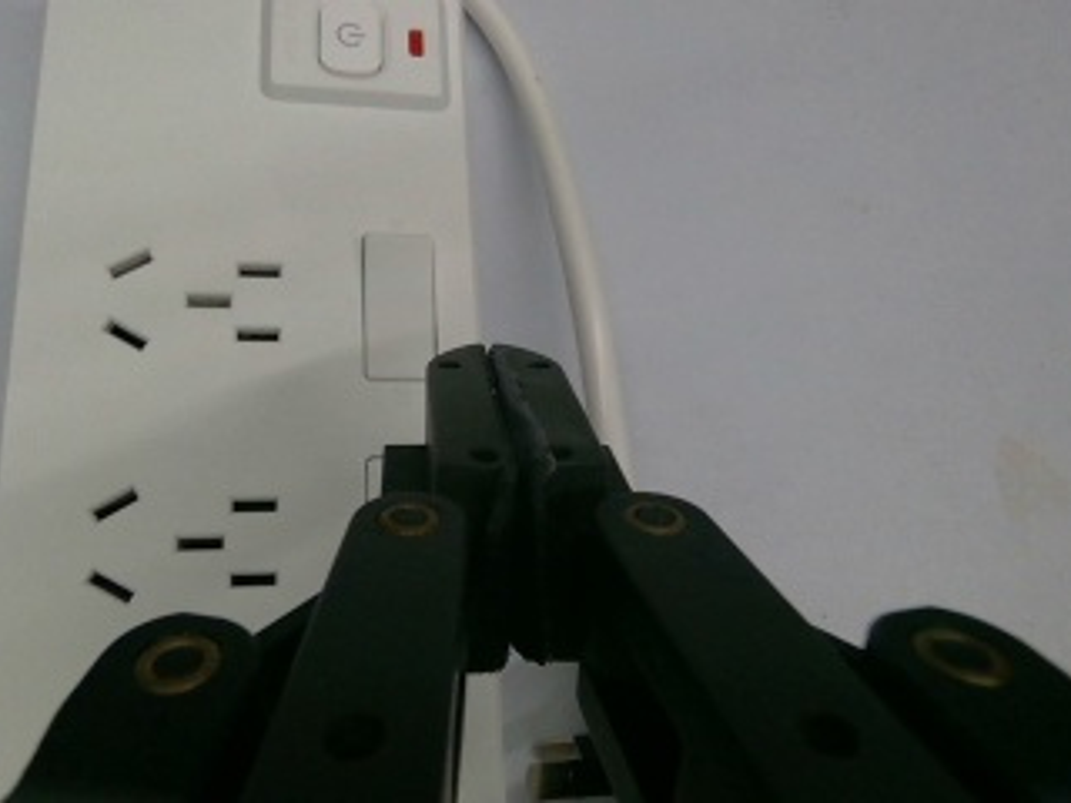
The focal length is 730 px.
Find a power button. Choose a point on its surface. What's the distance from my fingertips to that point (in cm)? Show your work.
Where the fingertips would meet: pixel (503, 414), depth ≈ 11.2 cm
Power button: pixel (356, 61), depth ≈ 15.0 cm
Ahead = object depth - fingertip depth = 15.0 - 11.2 = 3.8 cm
Right of the fingertips ≈ -2.7 cm
Down from the fingertips ≈ -7.2 cm
Distance = √(ahead² + right² + down²) = √(3.8² + (-2.7)² + (-7.2)²) = 8.6 cm
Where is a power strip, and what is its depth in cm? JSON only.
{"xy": [242, 302], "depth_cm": 13.6}
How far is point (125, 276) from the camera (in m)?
0.133
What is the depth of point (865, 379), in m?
0.184
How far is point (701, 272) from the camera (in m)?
0.184
